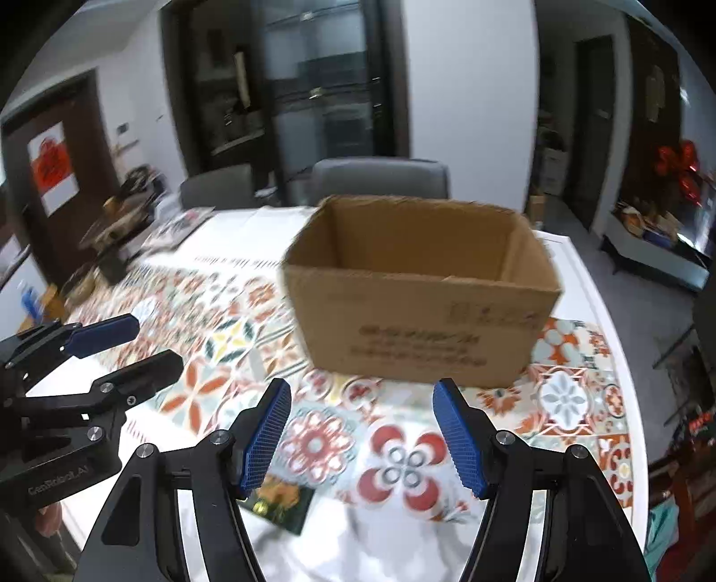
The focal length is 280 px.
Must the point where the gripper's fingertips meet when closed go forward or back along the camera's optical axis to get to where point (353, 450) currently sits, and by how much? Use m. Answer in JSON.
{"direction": "forward", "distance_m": 0.123}

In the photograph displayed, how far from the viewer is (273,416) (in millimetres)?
98

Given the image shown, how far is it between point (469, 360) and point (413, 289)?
10.4 centimetres

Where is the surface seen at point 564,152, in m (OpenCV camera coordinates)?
(2.430, -1.869, 2.239)

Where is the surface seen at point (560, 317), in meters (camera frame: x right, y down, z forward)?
(0.310, 0.015, 0.350)

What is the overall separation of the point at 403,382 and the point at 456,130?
4.063 feet

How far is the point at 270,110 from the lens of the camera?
1.251 m

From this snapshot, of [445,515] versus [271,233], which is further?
[271,233]

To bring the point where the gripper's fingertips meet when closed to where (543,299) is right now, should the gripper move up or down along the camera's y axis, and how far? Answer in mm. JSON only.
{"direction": "up", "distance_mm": 43}

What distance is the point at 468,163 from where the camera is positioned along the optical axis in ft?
3.736

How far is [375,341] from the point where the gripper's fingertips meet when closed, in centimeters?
12.8

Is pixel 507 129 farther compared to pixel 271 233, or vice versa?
pixel 507 129

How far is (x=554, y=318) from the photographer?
0.349 m

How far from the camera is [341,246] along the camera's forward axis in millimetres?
361

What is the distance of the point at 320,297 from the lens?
0.748 ft

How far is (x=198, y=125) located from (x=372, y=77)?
133.6 centimetres

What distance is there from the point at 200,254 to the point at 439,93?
3.870ft

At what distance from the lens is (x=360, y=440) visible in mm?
260

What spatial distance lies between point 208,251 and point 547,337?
2.336ft

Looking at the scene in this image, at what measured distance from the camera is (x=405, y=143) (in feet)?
3.818

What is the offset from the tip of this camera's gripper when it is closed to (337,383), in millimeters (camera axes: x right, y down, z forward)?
(-30, 51, 184)

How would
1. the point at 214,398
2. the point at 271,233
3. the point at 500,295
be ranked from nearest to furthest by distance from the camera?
the point at 500,295, the point at 214,398, the point at 271,233

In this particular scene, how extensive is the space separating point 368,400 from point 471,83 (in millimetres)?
1330

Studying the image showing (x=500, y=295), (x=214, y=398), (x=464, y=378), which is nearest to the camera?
(x=500, y=295)

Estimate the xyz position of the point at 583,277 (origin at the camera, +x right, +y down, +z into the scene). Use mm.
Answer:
(438, -60, 414)

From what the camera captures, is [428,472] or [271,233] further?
[271,233]

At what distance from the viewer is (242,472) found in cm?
6.5
